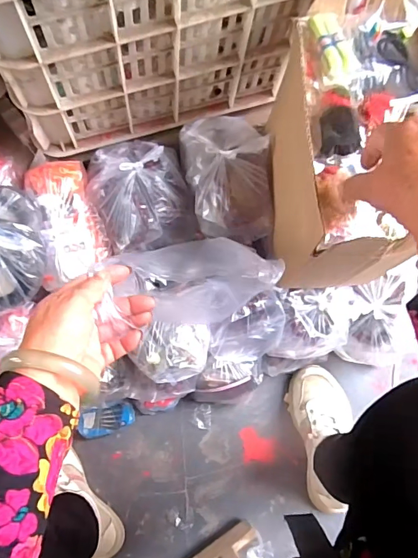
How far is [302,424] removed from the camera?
0.709m

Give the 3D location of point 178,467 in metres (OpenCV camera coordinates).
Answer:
(-0.053, 0.330, 0.719)

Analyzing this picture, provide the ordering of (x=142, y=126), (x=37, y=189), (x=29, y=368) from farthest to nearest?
(x=142, y=126)
(x=37, y=189)
(x=29, y=368)

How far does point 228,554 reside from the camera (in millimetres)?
653

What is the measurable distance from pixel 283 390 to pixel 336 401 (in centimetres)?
9.3

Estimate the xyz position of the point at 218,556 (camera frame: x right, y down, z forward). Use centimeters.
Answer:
(1.6, 45.2, 65.4)

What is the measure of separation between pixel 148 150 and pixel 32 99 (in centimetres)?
15.3

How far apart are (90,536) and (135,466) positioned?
0.154 metres

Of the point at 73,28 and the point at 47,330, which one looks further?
the point at 73,28

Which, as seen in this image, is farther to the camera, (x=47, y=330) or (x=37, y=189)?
(x=37, y=189)

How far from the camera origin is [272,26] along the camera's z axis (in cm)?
56.5

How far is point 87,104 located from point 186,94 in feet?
0.449

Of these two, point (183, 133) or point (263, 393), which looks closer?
point (183, 133)

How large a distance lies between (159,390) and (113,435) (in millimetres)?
131

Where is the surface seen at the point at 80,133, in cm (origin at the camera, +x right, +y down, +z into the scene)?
(-18.2, -19.8, 63.4)

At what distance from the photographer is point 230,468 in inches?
28.59

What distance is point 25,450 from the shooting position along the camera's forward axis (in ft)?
0.879

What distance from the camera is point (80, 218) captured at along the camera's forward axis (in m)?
0.600

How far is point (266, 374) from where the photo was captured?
0.779 m

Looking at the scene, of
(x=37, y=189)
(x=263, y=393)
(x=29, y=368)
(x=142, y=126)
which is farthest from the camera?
(x=263, y=393)

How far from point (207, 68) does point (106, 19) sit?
0.517ft

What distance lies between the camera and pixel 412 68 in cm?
49.2

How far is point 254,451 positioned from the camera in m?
0.735
